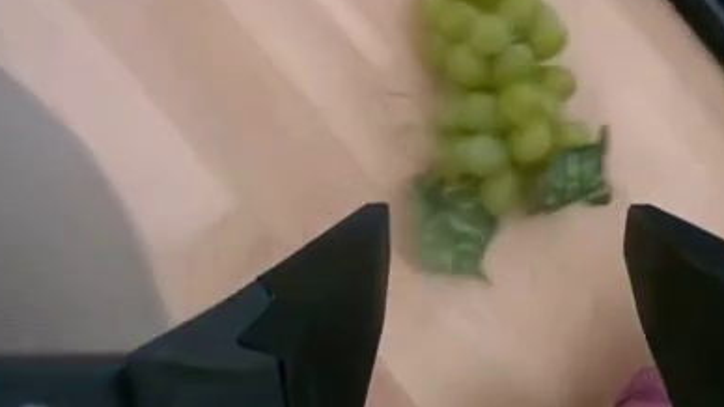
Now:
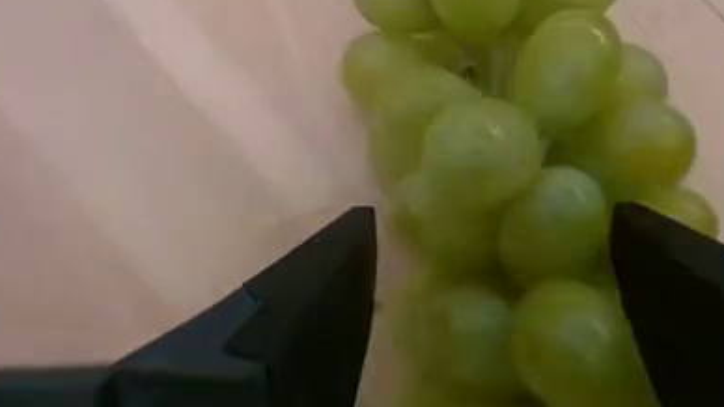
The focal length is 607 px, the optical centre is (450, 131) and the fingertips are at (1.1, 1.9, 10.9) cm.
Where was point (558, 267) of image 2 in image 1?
[519, 76]
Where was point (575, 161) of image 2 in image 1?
[524, 40]
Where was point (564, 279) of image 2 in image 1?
[522, 82]
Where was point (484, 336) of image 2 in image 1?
[483, 110]
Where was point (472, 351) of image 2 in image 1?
[478, 117]
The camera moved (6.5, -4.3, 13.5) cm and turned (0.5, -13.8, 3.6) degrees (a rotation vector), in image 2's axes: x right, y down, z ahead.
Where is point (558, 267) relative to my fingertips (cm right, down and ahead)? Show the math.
Match in image 1: (519, 76)
Lens distortion: small
Corrected for the turn = (519, 76) rotated by (-0.5, 13.8, -3.6) degrees = (670, 69)
Shift in y = 69 - 267 = -198 px
Pixels from centre = 69 - 131 = -62 px
Depth = (focal length * move down - pixels from centre * move ahead) / shift = (607 * (-4.3) - (-62) * 13.5) / (-198) = (-2610.1 - (-837)) / (-198) = -1773.1 / (-198) = 9.0 cm
Right of the camera = (x - centre x) * depth / focal length = (558 - 450) * 9.0 / 607 = 1.6 cm
Down from the camera = (y - centre y) * depth / focal length = (267 - 131) * 9.0 / 607 = 2.0 cm
Offset = (right, down, depth) - fingertips = (1.6, 2.0, 9.0) - (1.1, 1.9, 10.9) = (0.5, 0.1, -1.9) cm
Between the fingers? yes
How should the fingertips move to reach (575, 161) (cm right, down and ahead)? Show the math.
Match in image 1: (524, 40)
Lens distortion: small
Corrected for the turn = (524, 40) rotated by (-0.5, 13.8, -3.6) degrees = (673, 31)
Shift in y = 31 - 161 = -130 px
Pixels from centre = 31 - 131 = -100 px
Depth = (focal length * move down - pixels from centre * move ahead) / shift = (607 * (-4.3) - (-100) * 13.5) / (-130) = (-2610.1 - (-1350)) / (-130) = -1260.1 / (-130) = 9.7 cm
Right of the camera = (x - centre x) * depth / focal length = (575 - 450) * 9.7 / 607 = 2.0 cm
Down from the camera = (y - centre y) * depth / focal length = (161 - 131) * 9.7 / 607 = 0.5 cm
Offset = (right, down, depth) - fingertips = (2.0, 0.5, 9.7) - (1.1, 1.9, 10.9) = (0.9, -1.4, -1.2) cm
Between the fingers? maybe
